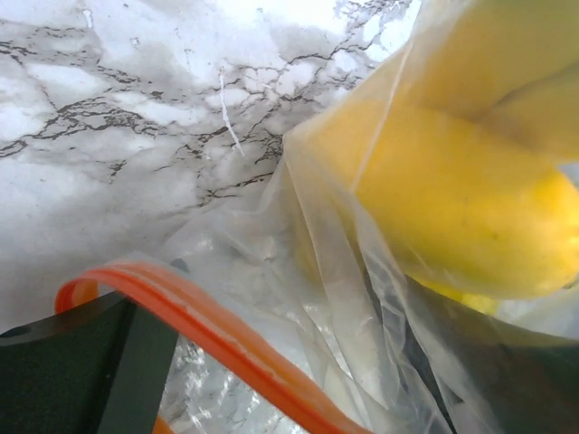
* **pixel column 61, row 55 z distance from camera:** 13 centimeters
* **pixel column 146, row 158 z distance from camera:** 14 centimeters
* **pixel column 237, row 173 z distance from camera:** 17 centimeters
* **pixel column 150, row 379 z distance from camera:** 11 centimeters
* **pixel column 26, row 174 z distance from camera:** 12 centimeters
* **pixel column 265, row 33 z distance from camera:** 19 centimeters
